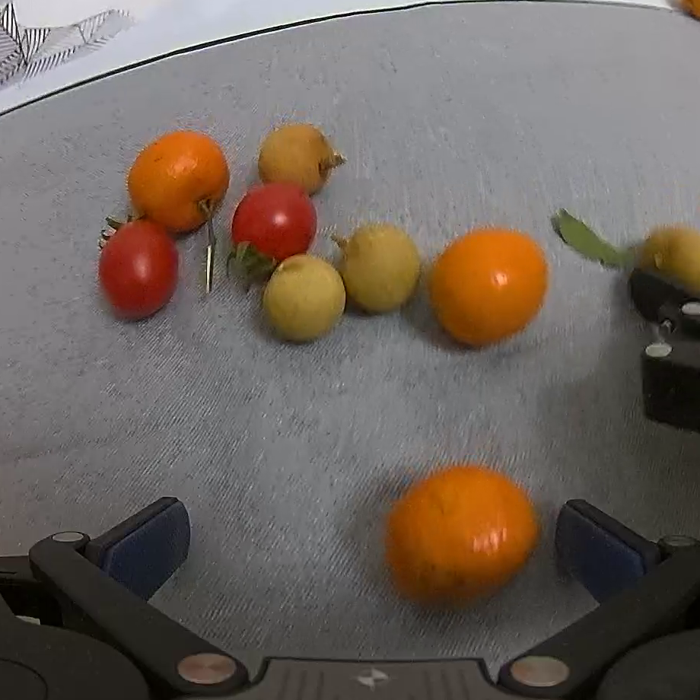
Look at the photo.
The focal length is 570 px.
Prompt: Does nudging the red tomato near <140, 258> toward the right edge of the picture mean closing in on the yellow fruit near <297, 155> sideways?
Response: yes

Prompt: Which is nearer the right edge of the frame, the large orange near <461, 532> or the red tomato near <140, 258>?
Response: the large orange

Prompt: If the photo were rotated a quarter turn counterclockwise, would the large orange near <461, 532> end up nearer the top or bottom?
Response: top

Prompt: If the two objects were slid sideways until they lined up along the camera's line of sight, which would block the other from view, the large orange near <461, 532> or the yellow fruit near <297, 155>?
Response: the large orange

Prompt: Would the camera flash's light be weaker by the time it reached the large orange near <461, 532> than at the yellow fruit near <297, 155>?
Response: no

